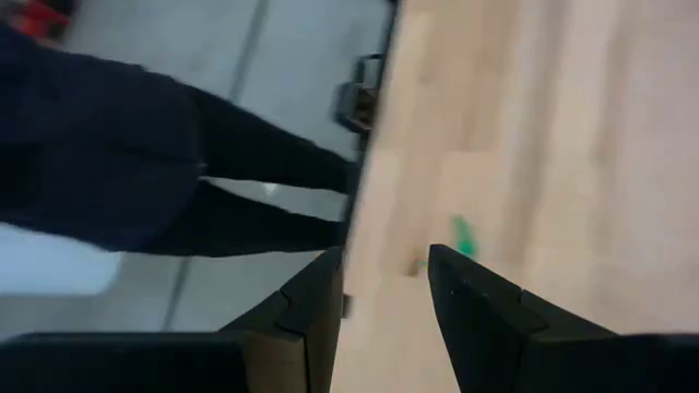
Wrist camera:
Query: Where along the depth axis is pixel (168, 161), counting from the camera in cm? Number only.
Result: 65.1
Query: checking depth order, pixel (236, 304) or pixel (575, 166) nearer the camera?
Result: pixel (575, 166)
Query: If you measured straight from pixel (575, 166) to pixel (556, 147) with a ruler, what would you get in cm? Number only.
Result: 2.3
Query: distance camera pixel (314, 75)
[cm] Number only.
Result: 185.8
